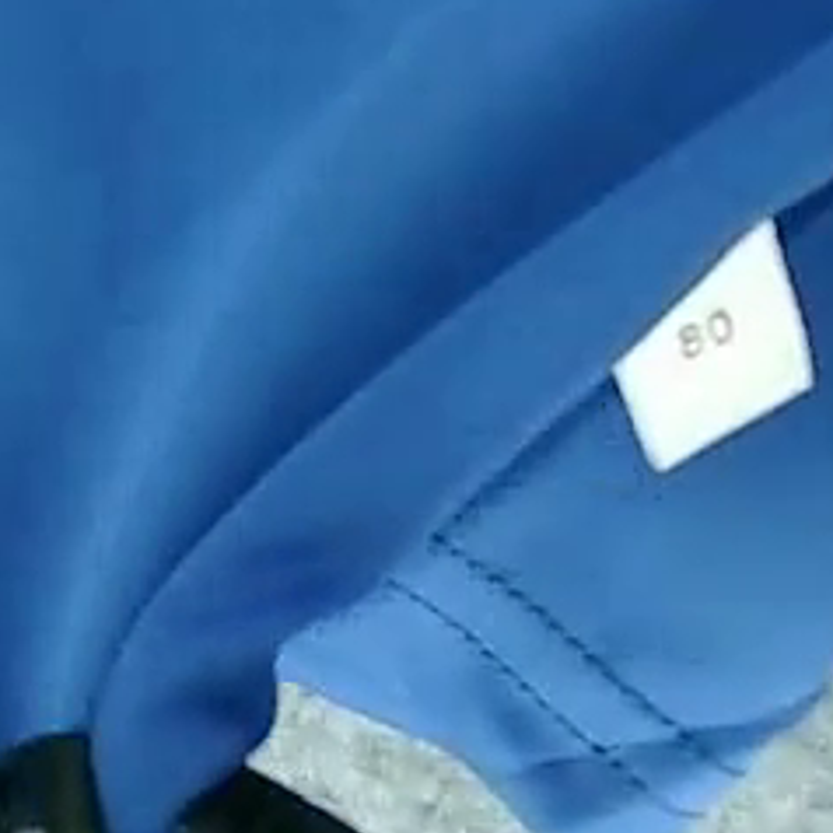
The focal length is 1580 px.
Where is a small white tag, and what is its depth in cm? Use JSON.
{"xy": [712, 344], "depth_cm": 14.5}
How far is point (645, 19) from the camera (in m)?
0.132
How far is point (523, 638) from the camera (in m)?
0.154
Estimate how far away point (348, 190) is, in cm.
13.5
